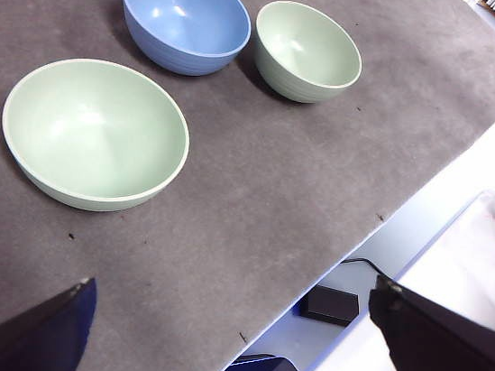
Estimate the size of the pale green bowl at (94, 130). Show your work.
Real size ~ 13.4 cm
Edges: (33, 71), (155, 193)
Apparent size = sqrt((155 - 33)**2 + (193 - 71)**2) = 173 px
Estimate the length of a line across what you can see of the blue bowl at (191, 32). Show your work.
Real size ~ 12.7 cm
Edges: (131, 33), (250, 33)
Apparent size = 250 - 131 = 119 px
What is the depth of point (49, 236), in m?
0.32
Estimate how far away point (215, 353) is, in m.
0.32
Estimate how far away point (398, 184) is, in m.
0.50
